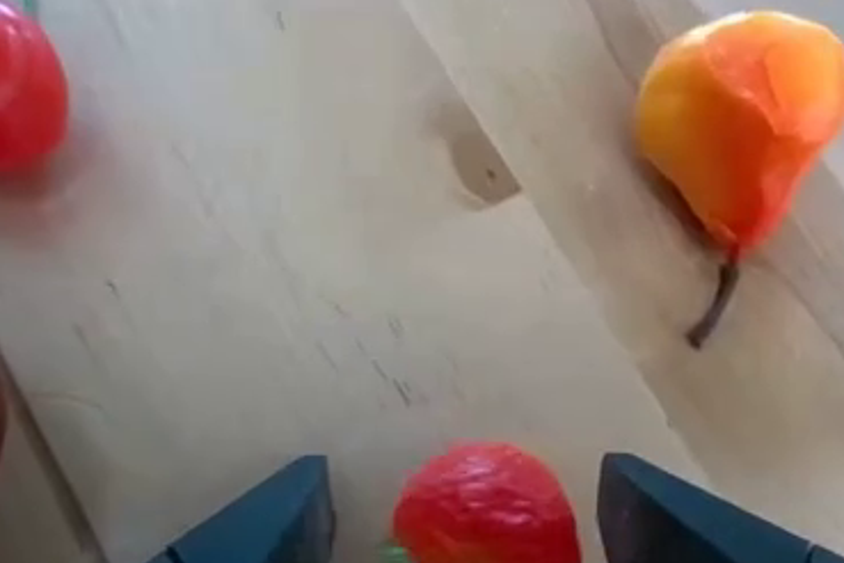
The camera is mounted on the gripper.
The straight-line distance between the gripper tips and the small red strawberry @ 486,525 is 0.015m.
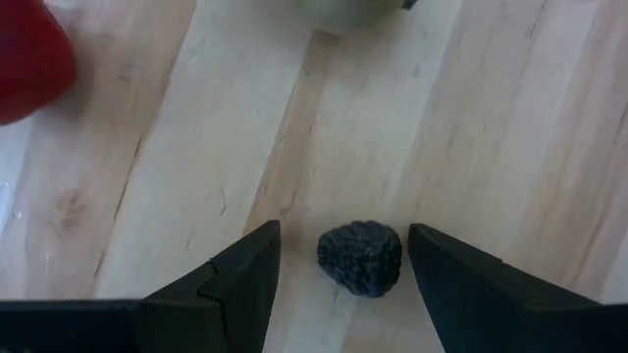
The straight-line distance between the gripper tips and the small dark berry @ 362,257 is 0.018m.
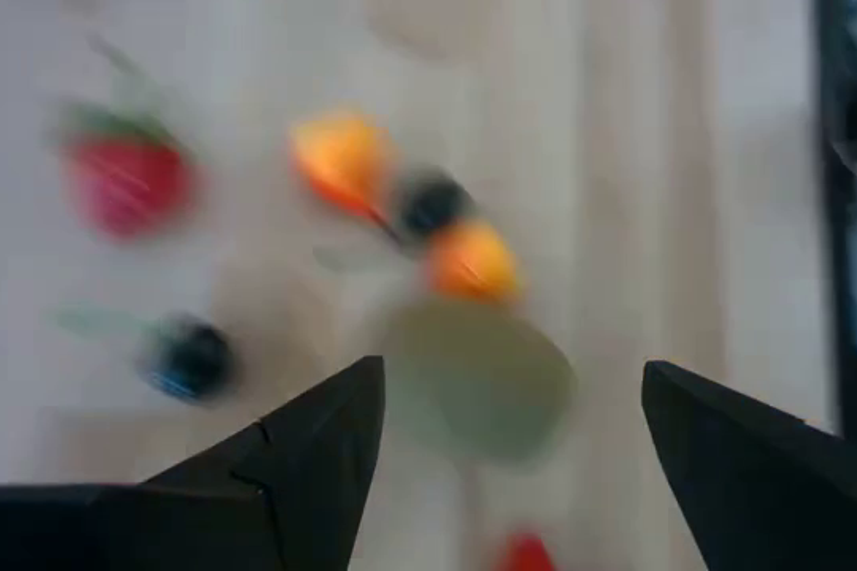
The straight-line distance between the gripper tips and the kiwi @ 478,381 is 0.035m.
